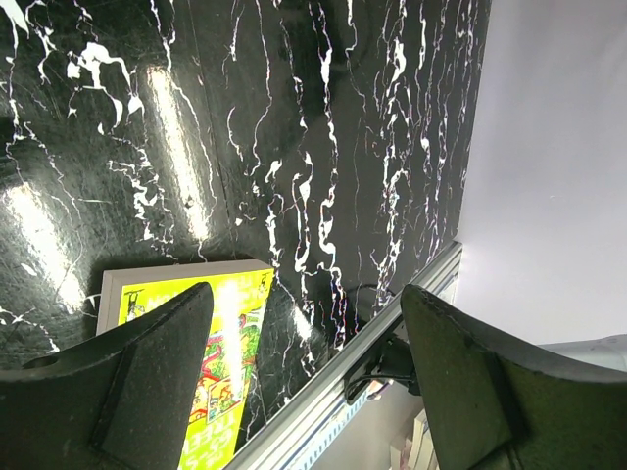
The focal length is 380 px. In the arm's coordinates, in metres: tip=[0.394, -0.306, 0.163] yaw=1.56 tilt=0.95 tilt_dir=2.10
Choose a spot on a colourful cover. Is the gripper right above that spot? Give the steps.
Colourful cover: at (240, 294)
Spot straight below the gripper: (126, 203)
Error right in the picture ≈ 0.063 m
Error up in the picture ≈ -0.087 m
Picture right, in the arm's axes = (cos(yaw), sin(yaw)) = (cos(1.56), sin(1.56)) = (0.011, 1.000)
Picture up, in the arm's axes = (-sin(yaw), cos(yaw)) = (-1.000, 0.011)
Move = error right · picture right + error up · picture up = 0.063 · (0.011, 1.000) + (-0.087) · (-1.000, 0.011) = (0.088, 0.062) m
Goal = tip + move = (0.394, -0.306) + (0.088, 0.062) = (0.482, -0.244) m
Distance to move = √(0.088² + 0.062²) = 0.108 m
Lined up (within 0.02 m)? 0.108 ≥ 0.02, so no
